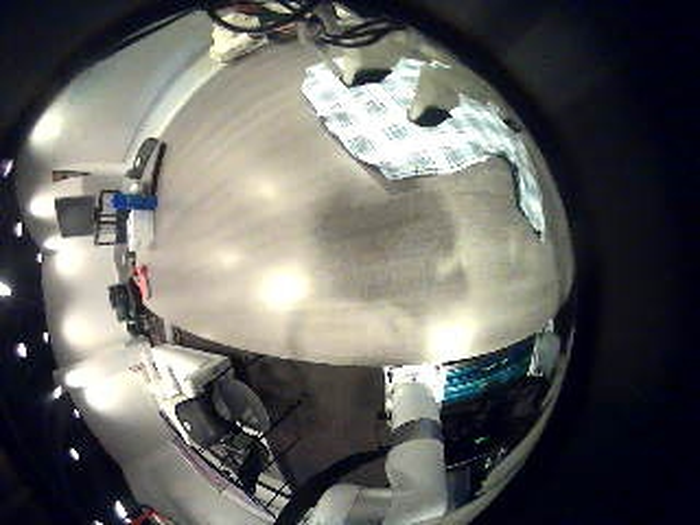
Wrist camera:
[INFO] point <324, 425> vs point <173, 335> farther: point <173, 335>
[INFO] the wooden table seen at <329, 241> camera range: 243 mm
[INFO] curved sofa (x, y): not in the image
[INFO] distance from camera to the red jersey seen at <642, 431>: not in view
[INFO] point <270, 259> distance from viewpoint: 304 mm
